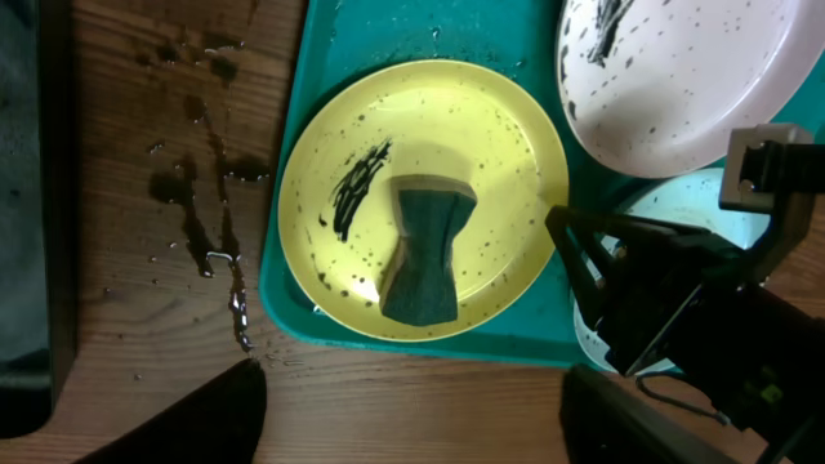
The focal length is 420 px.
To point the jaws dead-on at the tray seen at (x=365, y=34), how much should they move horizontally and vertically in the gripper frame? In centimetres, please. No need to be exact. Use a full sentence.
The alignment correction needed for the tray seen at (x=365, y=34) in the gripper's frame is 3 centimetres left and 7 centimetres up.
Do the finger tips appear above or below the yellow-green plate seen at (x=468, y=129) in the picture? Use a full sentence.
The finger tips appear below the yellow-green plate seen at (x=468, y=129) in the picture.
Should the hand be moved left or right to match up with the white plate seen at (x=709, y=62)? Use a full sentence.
In this image, the white plate seen at (x=709, y=62) sits on the gripper's right.
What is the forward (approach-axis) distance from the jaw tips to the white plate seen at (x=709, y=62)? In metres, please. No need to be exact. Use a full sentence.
The forward offset of the white plate seen at (x=709, y=62) from the gripper's fingertips along the gripper's pointing direction is 0.23 metres.
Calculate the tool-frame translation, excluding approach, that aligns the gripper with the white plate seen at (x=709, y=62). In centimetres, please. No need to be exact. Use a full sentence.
To line the gripper up with the white plate seen at (x=709, y=62) in its own frame, it should move 20 centimetres right and 5 centimetres up.
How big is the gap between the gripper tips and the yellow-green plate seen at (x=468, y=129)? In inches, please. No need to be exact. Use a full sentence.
The Euclidean distance from the gripper fingertips to the yellow-green plate seen at (x=468, y=129) is 8 inches.
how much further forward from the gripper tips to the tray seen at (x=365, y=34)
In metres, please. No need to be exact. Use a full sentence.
The along-axis distance from the fingertips to the tray seen at (x=365, y=34) works out to 0.19 metres.
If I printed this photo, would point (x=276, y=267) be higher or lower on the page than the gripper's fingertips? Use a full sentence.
In the photo, point (x=276, y=267) appears higher than the gripper's fingertips.
